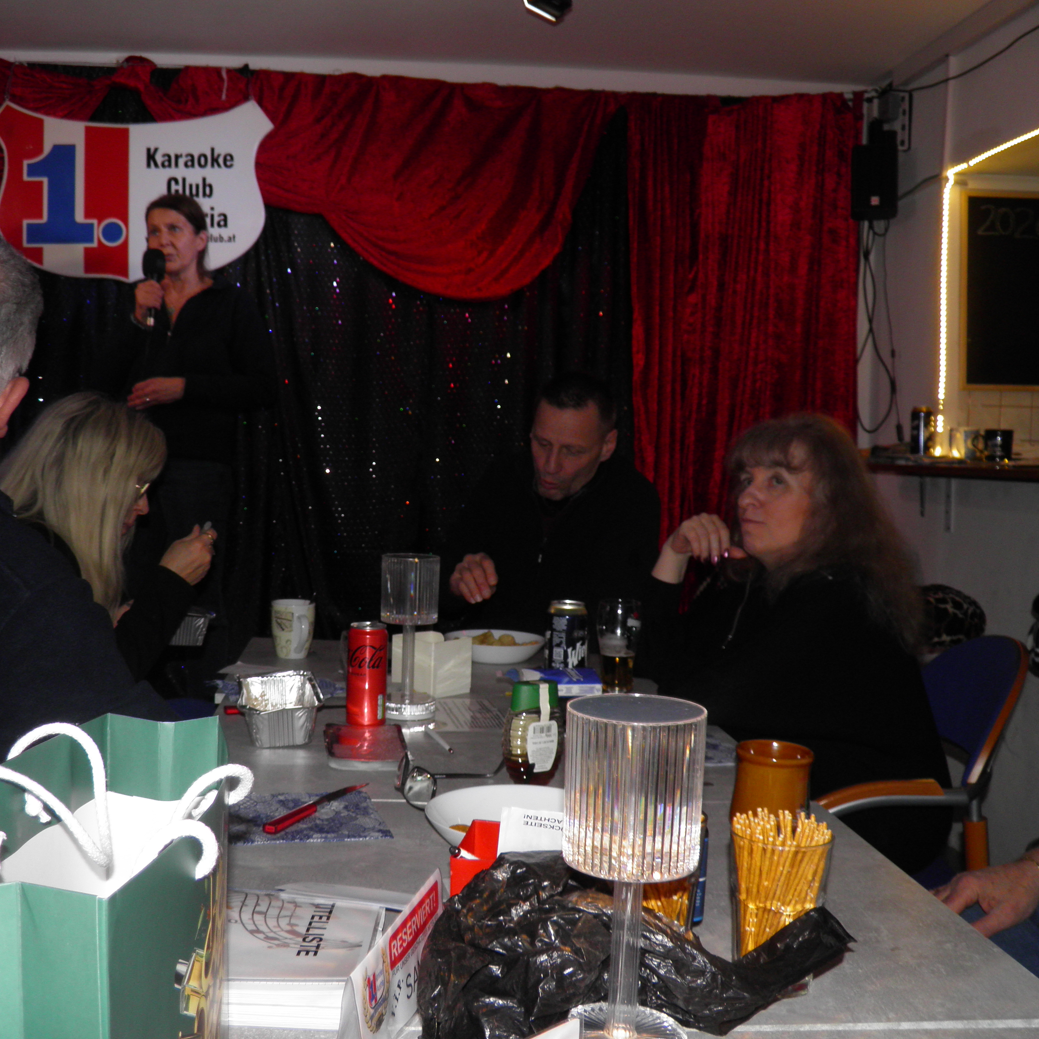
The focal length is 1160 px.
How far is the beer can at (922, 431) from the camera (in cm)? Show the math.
Edges: (922, 406), (921, 455)
True size ~ 17.7 cm
Apparent size = sqrt((922 - 921)**2 + (455 - 406)**2) = 49 px
Depth = focal length * true size / apparent size = 1160 * 17.7 / 49 = 419.0 cm
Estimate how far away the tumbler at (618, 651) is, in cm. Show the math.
Edges: (618, 598), (618, 692)
True size ~ 16.1 cm
Apparent size = 692 - 598 = 94 px
Depth = focal length * true size / apparent size = 1160 * 16.1 / 94 = 198.7 cm
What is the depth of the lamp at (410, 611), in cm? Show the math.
Edges: (410, 553), (406, 721)
True size ~ 25.6 cm
Apparent size = sqrt((410 - 406)**2 + (721 - 553)**2) = 168 px
Depth = focal length * true size / apparent size = 1160 * 25.6 / 168 = 176.8 cm
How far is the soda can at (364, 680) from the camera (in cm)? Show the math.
Edges: (367, 621), (365, 726)
True size ~ 15.6 cm
Apparent size = sqrt((367 - 365)**2 + (726 - 621)**2) = 105 px
Depth = focal length * true size / apparent size = 1160 * 15.6 / 105 = 172.3 cm
